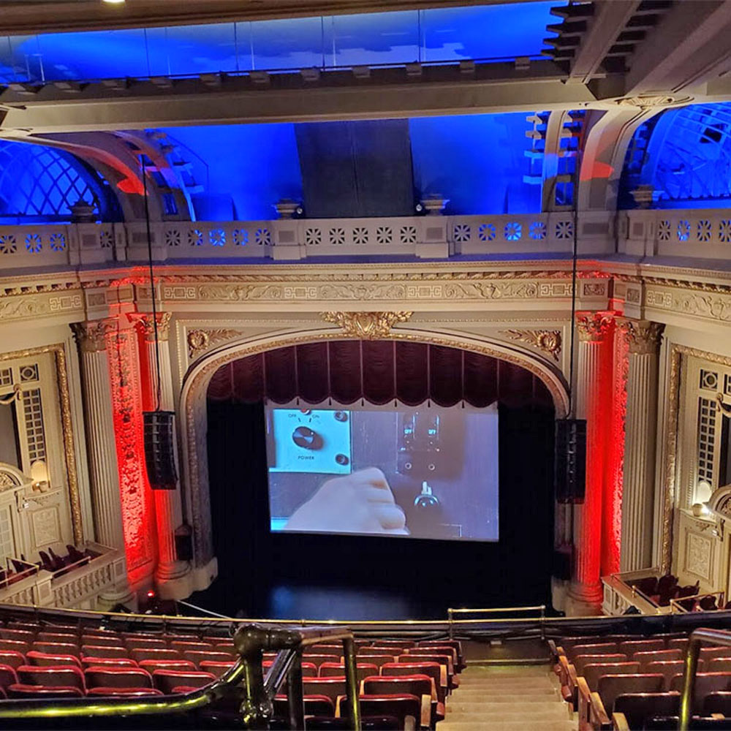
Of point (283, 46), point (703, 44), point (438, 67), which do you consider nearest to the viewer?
point (703, 44)

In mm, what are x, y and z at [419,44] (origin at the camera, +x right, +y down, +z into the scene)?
(614, -3614, 8406)

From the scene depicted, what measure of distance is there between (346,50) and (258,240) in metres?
3.18

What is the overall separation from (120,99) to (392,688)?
5.27 meters

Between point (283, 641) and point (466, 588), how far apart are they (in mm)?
10909

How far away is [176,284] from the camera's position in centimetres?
1148

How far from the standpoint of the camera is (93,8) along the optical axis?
13.1 ft

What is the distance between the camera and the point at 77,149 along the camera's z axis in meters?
10.2

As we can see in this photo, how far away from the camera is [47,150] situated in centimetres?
1120

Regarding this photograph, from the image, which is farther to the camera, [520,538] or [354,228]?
[520,538]

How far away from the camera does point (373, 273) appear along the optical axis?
1064 centimetres

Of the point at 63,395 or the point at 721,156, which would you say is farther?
the point at 63,395

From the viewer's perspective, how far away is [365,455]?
42.1 feet

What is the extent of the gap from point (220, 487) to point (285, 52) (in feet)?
24.6

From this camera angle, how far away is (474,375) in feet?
38.5

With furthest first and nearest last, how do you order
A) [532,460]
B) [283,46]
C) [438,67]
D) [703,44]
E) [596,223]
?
[532,460], [596,223], [283,46], [438,67], [703,44]

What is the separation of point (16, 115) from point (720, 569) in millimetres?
9600

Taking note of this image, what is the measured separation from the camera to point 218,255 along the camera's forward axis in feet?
37.0

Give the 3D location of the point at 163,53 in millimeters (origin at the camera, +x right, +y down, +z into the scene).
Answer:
(-2457, -3790, 9062)

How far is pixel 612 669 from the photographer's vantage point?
5719 millimetres

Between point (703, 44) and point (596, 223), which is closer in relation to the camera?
point (703, 44)

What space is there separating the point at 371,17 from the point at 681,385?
6030 mm

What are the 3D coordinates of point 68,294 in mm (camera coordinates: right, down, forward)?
(-4275, -1015, 10727)
